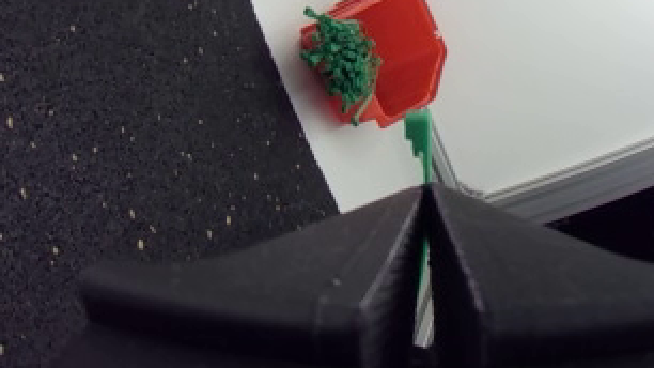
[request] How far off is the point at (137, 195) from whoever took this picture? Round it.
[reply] 31 cm.
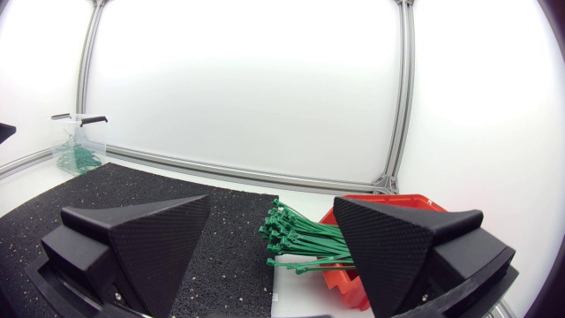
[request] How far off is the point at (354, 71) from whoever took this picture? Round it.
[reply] 57 cm.
